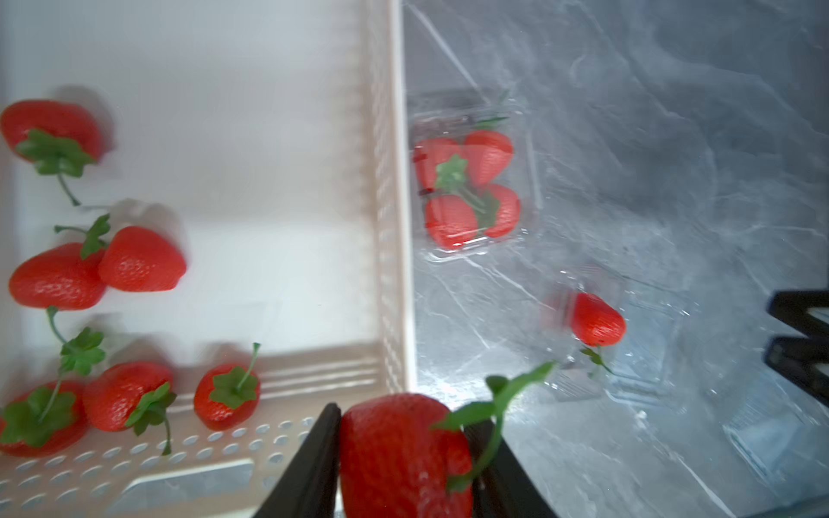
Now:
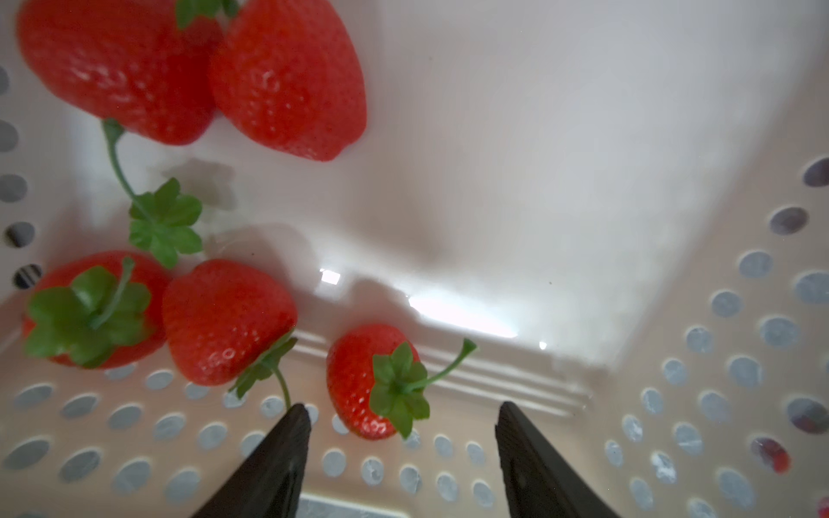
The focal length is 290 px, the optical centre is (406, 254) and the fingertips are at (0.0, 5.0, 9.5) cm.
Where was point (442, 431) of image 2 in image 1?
[288, 418]
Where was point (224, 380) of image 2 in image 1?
[124, 427]
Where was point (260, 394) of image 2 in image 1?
[156, 440]
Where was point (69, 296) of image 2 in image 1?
[25, 406]
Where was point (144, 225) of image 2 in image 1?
[70, 356]
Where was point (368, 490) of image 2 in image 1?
[225, 457]
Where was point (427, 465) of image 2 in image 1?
[271, 436]
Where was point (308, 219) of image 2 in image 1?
[171, 323]
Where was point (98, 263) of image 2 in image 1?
[42, 387]
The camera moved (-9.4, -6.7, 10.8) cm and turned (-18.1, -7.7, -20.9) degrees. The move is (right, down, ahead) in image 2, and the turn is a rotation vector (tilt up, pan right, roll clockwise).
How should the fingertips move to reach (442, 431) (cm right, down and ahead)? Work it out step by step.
In image 1: (288, 418)
Lens distortion: small
Without the rotation = (288, 418) rotated by (18.1, 7.7, 20.9) degrees = (311, 272)
Parallax in y = 272 - 431 = -159 px
Pixels from centre = 272 - 254 = 18 px
Depth = (focal length * move down - pixels from centre * move ahead) / parallax = (290 * (-6.7) - 18 * 10.8) / (-159) = (-1943 - 194.4) / (-159) = -2137.4 / (-159) = 13.4 cm
Right of the camera ~ 1.7 cm
Down from the camera ~ 7.6 cm
From the fingertips = (right, down, depth) - fingertips = (1.7, 7.6, 13.4) - (0.0, 5.0, 9.5) = (1.7, 2.6, 3.9) cm
Between the fingers? no
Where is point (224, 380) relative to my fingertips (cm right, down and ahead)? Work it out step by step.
In image 1: (124, 427)
Lens distortion: small
Without the rotation = (124, 427) rotated by (18.1, 7.7, 20.9) degrees = (187, 227)
Parallax in y = 227 - 380 = -153 px
Pixels from centre = 227 - 254 = -27 px
Depth = (focal length * move down - pixels from centre * move ahead) / parallax = (290 * (-6.7) - (-27) * 10.8) / (-153) = (-1943 - (-291.6)) / (-153) = -1651.4 / (-153) = 10.8 cm
Right of the camera ~ -6.8 cm
Down from the camera ~ 4.4 cm
From the fingertips = (right, down, depth) - fingertips = (-6.8, 4.4, 10.8) - (0.0, 5.0, 9.5) = (-6.8, -0.6, 1.3) cm
Between the fingers? no
